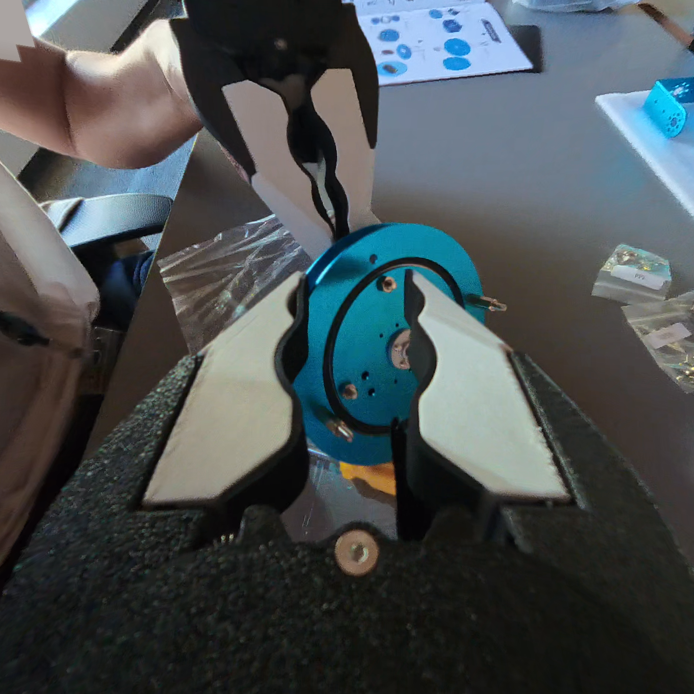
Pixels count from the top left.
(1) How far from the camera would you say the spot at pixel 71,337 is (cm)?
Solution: 36.0cm.
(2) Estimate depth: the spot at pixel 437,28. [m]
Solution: I'd estimate 0.471m.
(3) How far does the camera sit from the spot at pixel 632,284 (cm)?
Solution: 24.9cm, roughly.
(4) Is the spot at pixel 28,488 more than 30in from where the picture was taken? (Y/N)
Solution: N
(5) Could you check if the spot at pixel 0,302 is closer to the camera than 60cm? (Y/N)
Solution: Y
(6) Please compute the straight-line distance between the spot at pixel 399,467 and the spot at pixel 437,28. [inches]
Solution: 22.9in or so.
